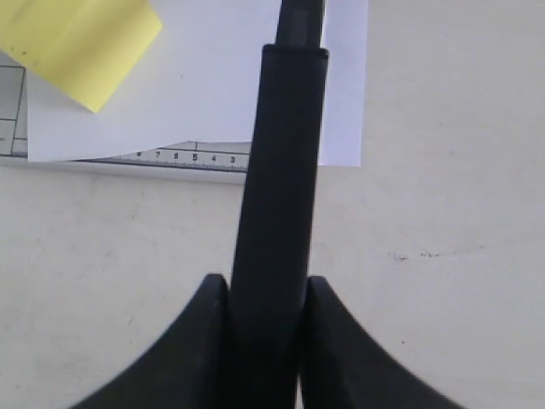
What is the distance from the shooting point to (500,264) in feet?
0.855

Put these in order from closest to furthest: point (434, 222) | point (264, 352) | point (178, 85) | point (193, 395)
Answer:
1. point (193, 395)
2. point (264, 352)
3. point (178, 85)
4. point (434, 222)

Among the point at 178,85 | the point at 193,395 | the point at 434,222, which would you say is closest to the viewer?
the point at 193,395

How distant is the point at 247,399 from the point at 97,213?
0.236m

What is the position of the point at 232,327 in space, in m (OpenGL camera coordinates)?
(-0.008, -0.024, -0.092)

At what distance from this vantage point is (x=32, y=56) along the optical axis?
0.613 ft

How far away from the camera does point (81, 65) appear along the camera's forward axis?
209 mm

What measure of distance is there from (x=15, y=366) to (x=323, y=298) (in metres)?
0.250

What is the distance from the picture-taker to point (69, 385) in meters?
0.272

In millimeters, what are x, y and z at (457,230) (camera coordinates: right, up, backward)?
(103, -14, -263)

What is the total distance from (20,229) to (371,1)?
0.835ft

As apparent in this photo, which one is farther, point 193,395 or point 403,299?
point 403,299

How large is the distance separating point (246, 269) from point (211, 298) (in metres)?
0.010

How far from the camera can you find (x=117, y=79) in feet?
0.788

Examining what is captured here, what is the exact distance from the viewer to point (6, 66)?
25.1cm

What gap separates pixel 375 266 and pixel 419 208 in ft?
0.136

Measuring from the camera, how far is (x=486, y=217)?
26.3cm

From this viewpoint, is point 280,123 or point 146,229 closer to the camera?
point 280,123

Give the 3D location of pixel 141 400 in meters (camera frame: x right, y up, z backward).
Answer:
(-0.018, -0.027, -0.066)

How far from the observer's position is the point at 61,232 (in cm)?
28.0

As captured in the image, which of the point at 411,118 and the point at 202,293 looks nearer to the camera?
the point at 202,293

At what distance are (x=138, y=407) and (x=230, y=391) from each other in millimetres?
13

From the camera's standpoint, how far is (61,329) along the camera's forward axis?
27.5cm
